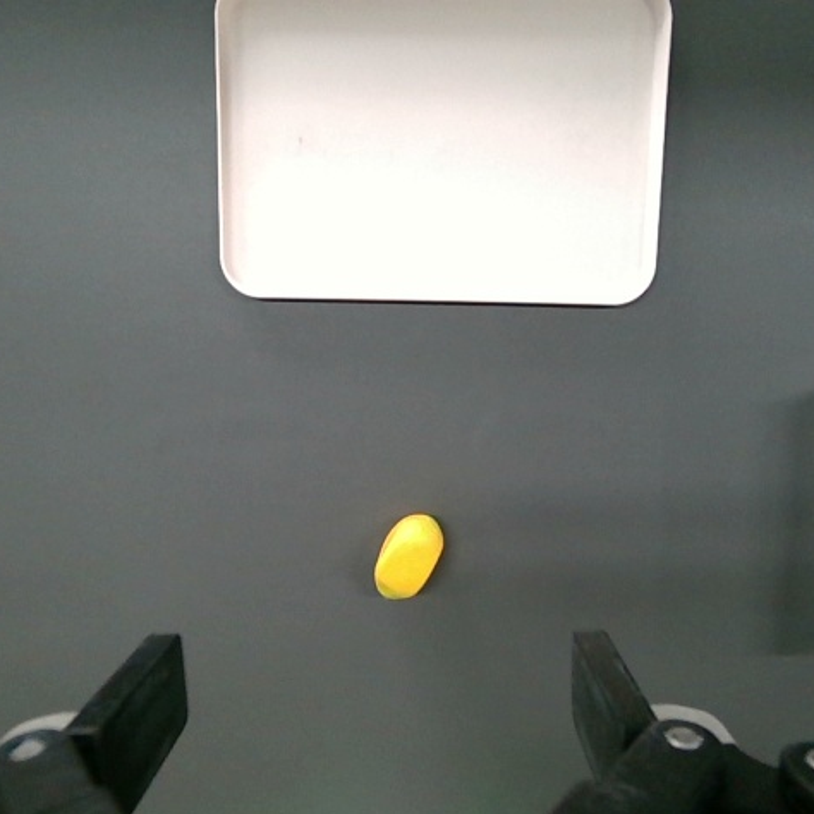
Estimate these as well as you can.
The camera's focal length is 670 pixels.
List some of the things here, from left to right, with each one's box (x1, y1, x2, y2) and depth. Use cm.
1. white tray: [216, 0, 671, 304], 57.2 cm
2. yellow mango: [374, 513, 445, 599], 58.5 cm

